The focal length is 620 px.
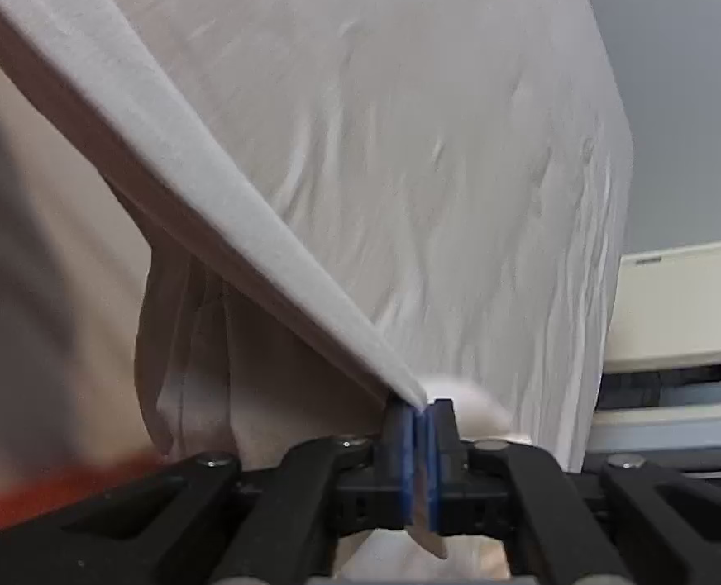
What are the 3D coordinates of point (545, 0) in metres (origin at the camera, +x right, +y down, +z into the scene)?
(0.279, -0.456, 0.856)

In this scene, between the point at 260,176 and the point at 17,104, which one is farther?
the point at 260,176

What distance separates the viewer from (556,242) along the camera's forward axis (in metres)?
0.745

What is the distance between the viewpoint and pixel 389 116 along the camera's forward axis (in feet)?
1.548

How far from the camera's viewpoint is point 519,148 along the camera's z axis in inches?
26.77

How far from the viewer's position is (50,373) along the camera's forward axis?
0.798 feet

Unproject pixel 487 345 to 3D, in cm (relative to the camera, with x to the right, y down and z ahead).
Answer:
(11.7, 5.0, 56.4)

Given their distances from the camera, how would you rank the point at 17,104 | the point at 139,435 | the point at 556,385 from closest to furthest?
the point at 17,104, the point at 139,435, the point at 556,385

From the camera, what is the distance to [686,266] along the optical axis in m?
2.056

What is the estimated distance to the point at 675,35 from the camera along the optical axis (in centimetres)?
163.1

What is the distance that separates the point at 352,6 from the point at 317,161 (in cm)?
14.4

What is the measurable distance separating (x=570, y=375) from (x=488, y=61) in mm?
395

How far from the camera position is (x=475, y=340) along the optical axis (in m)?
0.545

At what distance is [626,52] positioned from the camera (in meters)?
1.733

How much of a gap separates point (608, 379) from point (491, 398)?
1551 mm

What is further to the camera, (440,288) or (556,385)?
(556,385)

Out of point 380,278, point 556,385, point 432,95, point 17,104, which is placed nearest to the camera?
point 17,104

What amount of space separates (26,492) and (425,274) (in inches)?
13.46

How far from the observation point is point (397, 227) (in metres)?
0.466

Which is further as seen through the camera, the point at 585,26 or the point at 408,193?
the point at 585,26

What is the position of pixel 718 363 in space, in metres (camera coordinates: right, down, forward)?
(1.062, 0.222, 1.625)

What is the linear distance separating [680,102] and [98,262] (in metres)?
1.984

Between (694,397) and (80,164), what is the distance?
1917mm
